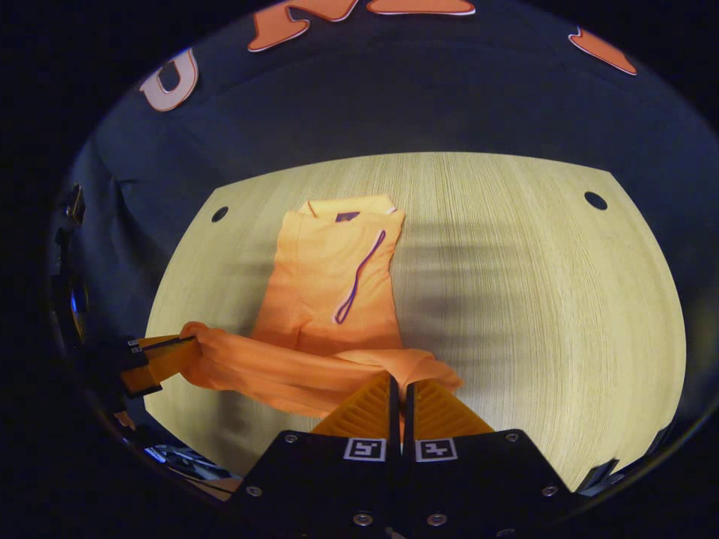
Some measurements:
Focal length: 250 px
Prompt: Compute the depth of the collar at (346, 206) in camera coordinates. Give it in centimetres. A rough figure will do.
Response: 42 cm

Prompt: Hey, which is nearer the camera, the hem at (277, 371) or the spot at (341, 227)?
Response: the hem at (277, 371)

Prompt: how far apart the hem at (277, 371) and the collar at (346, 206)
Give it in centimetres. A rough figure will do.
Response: 33 cm

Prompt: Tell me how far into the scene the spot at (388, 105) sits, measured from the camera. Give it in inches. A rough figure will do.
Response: 14 in

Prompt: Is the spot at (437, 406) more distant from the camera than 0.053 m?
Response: yes

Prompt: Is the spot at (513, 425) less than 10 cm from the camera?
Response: no

